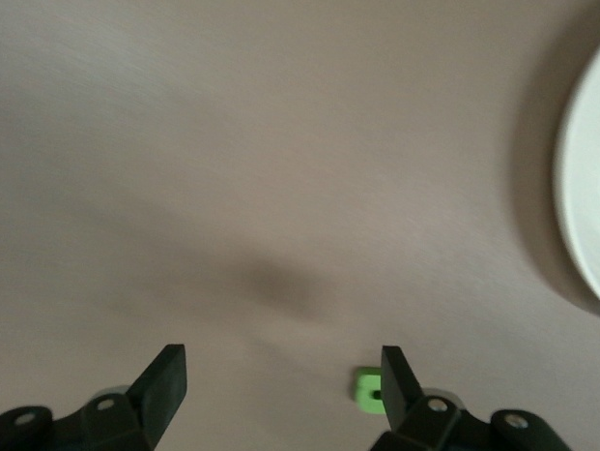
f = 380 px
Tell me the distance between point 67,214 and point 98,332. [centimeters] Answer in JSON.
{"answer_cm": 6.3}
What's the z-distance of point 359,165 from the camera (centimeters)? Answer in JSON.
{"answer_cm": 19.4}
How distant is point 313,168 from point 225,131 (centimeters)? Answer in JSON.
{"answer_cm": 4.8}
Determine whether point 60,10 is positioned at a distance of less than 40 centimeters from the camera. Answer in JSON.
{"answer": true}
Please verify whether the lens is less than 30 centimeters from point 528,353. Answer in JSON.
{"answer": true}
